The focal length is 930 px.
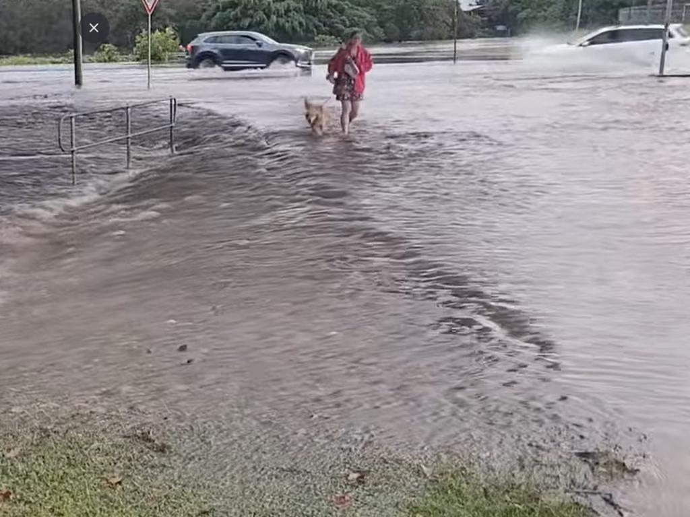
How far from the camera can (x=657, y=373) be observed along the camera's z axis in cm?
547

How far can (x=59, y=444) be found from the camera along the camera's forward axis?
4.52 metres

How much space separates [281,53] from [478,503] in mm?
32077

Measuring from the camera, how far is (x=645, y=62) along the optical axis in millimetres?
33000

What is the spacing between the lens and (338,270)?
774 cm

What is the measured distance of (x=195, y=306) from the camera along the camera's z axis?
6906 mm

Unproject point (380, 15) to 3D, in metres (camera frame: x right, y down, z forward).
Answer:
(2.11, -14.52, 55.25)

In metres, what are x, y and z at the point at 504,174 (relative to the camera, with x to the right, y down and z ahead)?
(2.08, -1.10, 12.11)

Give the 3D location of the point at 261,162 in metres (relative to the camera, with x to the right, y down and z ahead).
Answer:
(-1.21, -1.40, 13.52)

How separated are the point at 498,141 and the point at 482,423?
10750 mm

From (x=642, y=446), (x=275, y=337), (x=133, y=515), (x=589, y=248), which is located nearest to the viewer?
(x=133, y=515)

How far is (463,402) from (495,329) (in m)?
1.29

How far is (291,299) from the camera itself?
7023 mm

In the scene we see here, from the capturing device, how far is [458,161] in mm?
13164

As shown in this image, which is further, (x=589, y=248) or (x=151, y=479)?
(x=589, y=248)

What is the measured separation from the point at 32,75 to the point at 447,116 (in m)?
18.9

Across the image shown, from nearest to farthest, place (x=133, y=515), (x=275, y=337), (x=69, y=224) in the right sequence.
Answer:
(x=133, y=515) → (x=275, y=337) → (x=69, y=224)

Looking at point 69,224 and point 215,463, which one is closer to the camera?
point 215,463

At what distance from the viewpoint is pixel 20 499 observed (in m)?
3.90

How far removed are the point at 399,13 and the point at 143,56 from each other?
1920 cm

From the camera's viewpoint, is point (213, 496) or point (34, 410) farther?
point (34, 410)

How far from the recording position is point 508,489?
13.3 ft

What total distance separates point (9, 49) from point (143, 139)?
115ft
